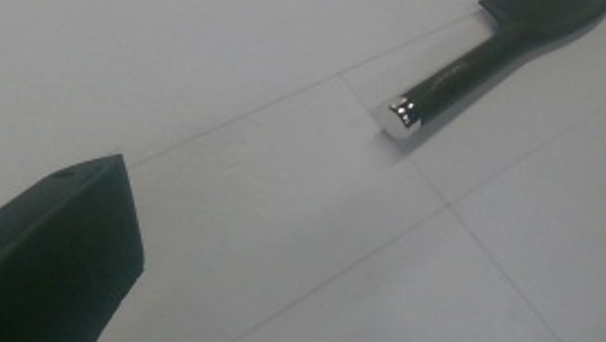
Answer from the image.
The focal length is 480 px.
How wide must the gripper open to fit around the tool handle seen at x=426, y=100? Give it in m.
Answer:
I'd estimate 0.018 m.
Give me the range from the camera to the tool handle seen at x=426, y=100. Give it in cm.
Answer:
Close to 23.1 cm.
